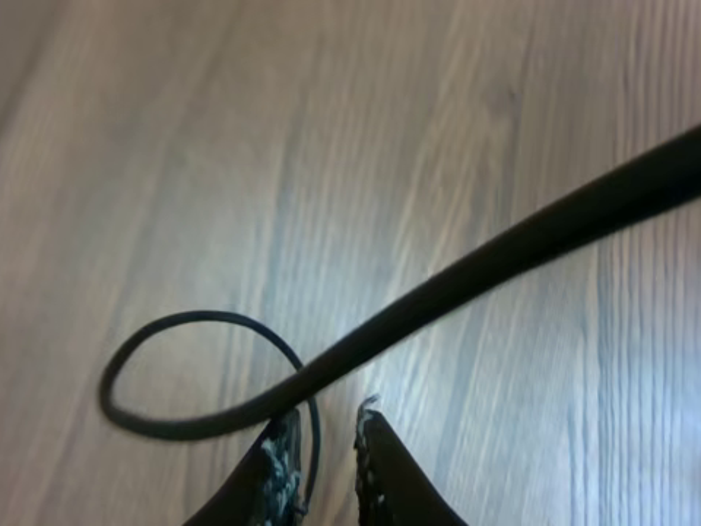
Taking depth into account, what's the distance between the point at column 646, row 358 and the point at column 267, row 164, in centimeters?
About 35.5 centimeters apart.

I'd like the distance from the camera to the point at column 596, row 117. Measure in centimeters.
About 43.6 centimeters from the camera.

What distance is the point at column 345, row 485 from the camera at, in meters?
0.362 meters or so.

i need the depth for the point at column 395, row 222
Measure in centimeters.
I'd say 41.0 centimeters.

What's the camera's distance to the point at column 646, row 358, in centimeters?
Maybe 38.8 centimeters.

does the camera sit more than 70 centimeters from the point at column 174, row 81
no

